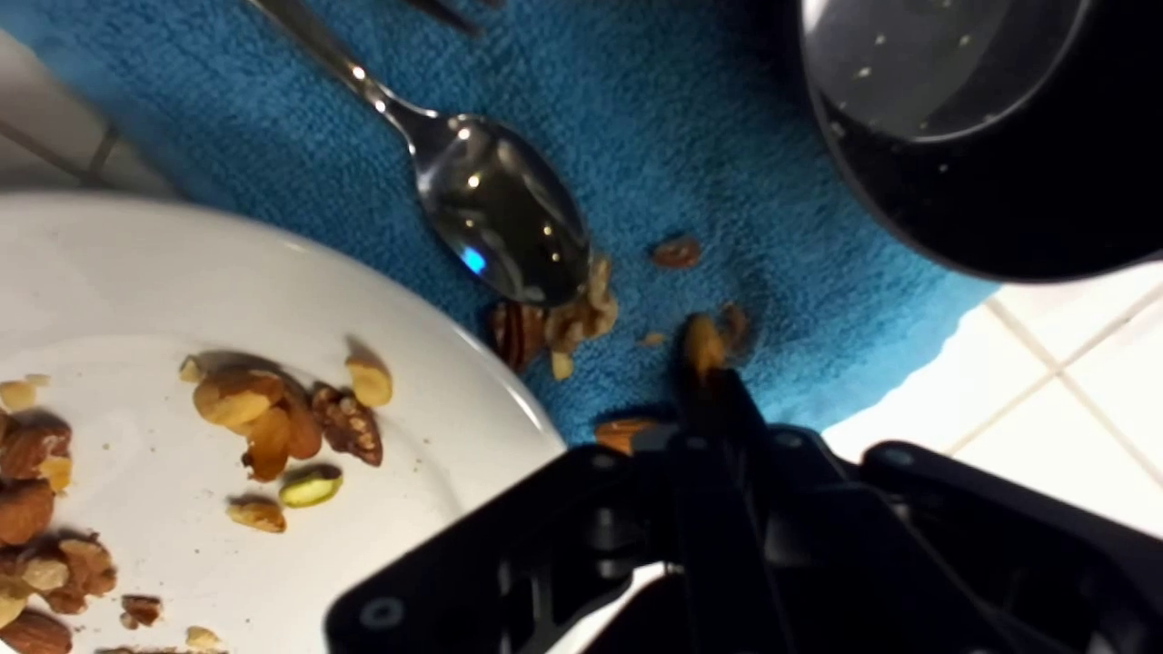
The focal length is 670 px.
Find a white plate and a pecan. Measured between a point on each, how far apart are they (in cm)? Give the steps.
White plate: at (143, 282), depth ≈ 14.0 cm
Pecan: at (345, 419), depth ≈ 16.2 cm
Difference in the image plane ≈ 4.7 cm
Depth difference = 16.2 - 14.0 = 2.2 cm
Total distance = sqrt(difference in the image plane^2 + depth difference^2) = sqrt(4.7^2 + 2.2^2) = 5.2 cm
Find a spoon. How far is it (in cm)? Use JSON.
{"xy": [498, 205], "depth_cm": 14.7}
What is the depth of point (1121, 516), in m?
0.22
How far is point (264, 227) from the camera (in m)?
0.14
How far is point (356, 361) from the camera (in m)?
0.15
